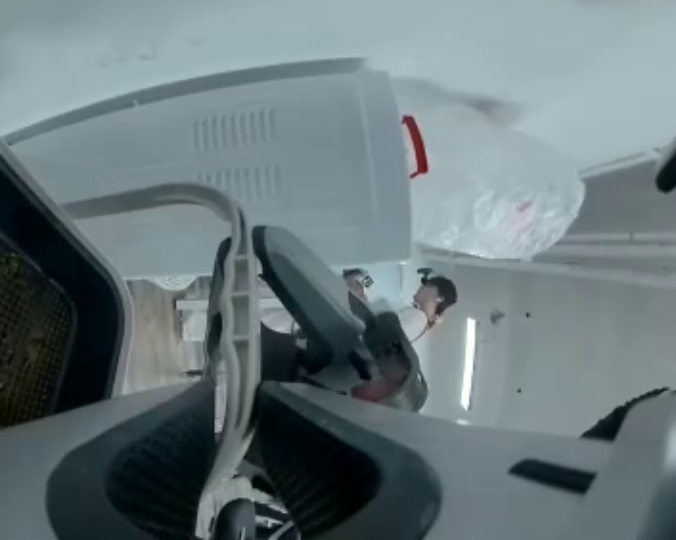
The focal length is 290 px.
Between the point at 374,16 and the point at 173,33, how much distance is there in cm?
23.3

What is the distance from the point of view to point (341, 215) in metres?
0.380

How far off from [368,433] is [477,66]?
53.9 cm

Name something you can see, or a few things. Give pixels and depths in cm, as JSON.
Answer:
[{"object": "handle", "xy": [226, 303], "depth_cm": 10.8}]

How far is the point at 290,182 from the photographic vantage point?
36.4 cm

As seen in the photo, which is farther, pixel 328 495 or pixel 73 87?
pixel 73 87

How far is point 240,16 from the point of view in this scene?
235 millimetres

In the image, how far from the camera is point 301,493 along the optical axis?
9.1 cm

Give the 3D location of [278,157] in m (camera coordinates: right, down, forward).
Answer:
(-0.071, -0.146, 0.358)

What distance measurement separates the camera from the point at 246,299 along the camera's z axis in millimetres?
113

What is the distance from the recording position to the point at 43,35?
0.457 ft

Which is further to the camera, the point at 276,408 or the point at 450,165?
the point at 450,165

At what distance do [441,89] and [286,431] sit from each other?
1.901 ft

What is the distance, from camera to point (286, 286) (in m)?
0.148

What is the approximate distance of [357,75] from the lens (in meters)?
0.365

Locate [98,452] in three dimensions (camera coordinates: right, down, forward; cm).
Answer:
(-5.4, 4.8, 4.9)

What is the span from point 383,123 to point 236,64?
215 millimetres

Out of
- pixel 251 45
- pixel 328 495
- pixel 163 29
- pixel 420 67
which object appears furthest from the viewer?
pixel 420 67
